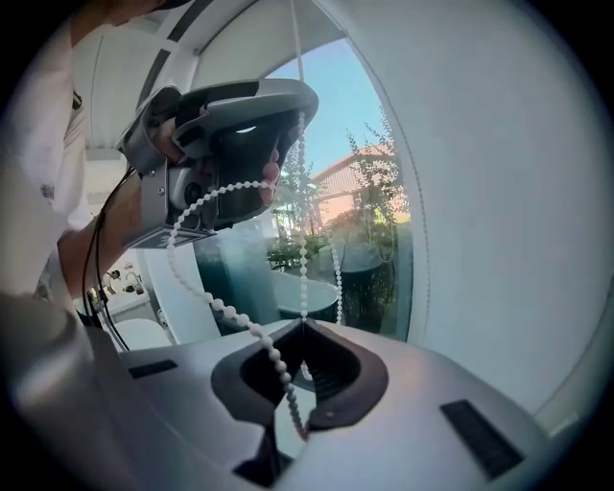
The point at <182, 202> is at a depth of 3.6 in.
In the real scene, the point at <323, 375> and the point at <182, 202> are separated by 6.4 in, point to point.
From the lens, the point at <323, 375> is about 3.1 in away.
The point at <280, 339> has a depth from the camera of 3.0 in.
